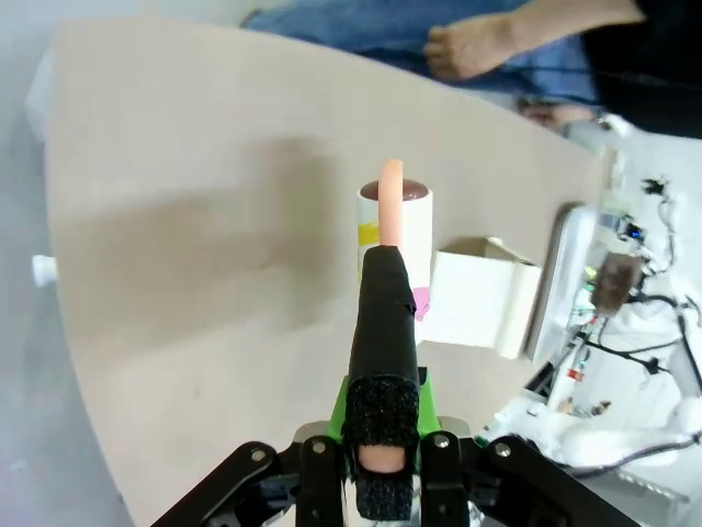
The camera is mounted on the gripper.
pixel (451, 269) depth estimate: 16 inches
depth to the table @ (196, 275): 9 inches
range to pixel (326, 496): 3 inches
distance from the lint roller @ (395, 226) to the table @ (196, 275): 5 inches
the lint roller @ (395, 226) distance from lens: 7 inches
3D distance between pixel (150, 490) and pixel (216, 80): 11 inches
